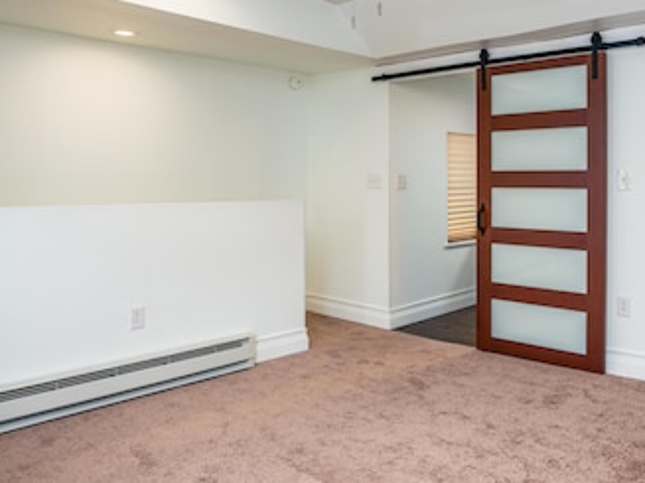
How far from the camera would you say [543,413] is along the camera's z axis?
134 inches

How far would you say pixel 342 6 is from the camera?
478cm

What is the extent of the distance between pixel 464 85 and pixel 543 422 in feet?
12.4

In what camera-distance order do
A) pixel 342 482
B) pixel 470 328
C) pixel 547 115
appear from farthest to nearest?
pixel 470 328, pixel 547 115, pixel 342 482

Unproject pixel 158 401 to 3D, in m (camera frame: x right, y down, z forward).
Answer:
(-0.95, 0.94, 3.92)

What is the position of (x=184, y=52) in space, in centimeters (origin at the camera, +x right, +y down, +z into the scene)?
(-112, -159, 514)

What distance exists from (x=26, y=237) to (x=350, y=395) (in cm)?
204

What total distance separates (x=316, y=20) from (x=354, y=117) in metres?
1.23

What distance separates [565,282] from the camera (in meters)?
4.21

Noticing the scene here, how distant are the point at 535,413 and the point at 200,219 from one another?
96.8 inches

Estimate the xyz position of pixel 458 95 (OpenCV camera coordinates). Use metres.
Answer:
(1.39, -1.49, 5.96)

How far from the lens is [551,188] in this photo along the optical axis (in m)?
4.21

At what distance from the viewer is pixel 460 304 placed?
625 cm

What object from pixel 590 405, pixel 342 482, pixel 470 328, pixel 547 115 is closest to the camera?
pixel 342 482

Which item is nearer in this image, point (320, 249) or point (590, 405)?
point (590, 405)

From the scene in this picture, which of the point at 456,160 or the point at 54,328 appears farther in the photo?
the point at 456,160

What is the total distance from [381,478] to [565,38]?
10.3ft

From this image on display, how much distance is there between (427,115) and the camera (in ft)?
18.6

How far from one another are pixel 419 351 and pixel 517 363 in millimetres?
760

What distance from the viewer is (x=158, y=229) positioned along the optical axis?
4090mm

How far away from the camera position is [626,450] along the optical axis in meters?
2.90

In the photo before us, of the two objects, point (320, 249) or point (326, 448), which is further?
point (320, 249)

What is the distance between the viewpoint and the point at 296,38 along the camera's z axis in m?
4.48
